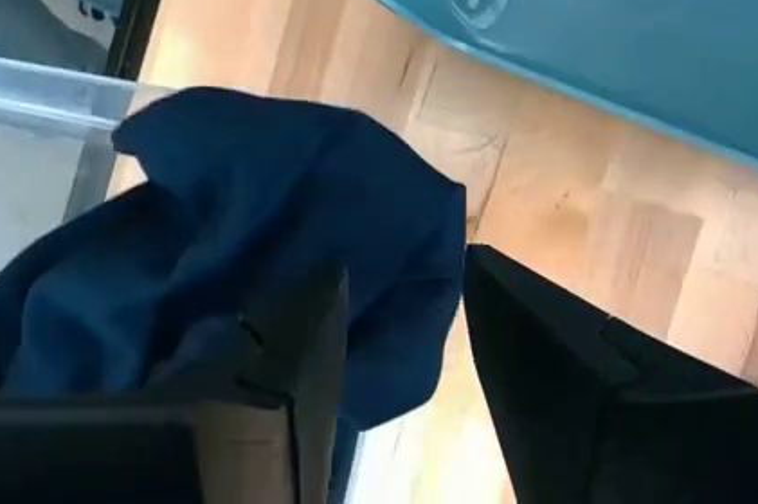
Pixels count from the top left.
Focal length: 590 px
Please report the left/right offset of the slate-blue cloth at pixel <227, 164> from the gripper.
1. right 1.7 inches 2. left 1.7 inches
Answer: 2. left 1.7 inches
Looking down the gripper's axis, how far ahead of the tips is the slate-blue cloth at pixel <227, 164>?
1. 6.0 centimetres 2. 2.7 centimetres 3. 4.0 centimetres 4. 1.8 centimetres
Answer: 3. 4.0 centimetres
